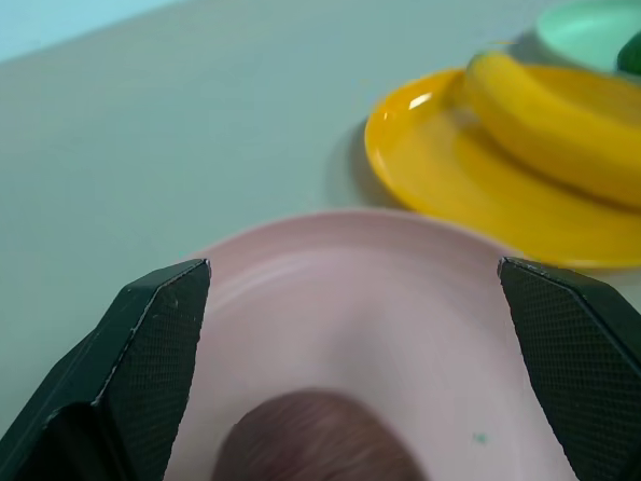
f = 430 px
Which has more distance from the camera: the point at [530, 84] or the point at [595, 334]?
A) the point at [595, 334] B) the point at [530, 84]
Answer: B
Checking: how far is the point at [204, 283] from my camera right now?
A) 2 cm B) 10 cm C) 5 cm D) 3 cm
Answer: B
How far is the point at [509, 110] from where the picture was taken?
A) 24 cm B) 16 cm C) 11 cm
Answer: A
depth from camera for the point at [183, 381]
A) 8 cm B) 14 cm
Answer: A
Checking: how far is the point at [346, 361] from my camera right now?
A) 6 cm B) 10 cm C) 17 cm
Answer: C
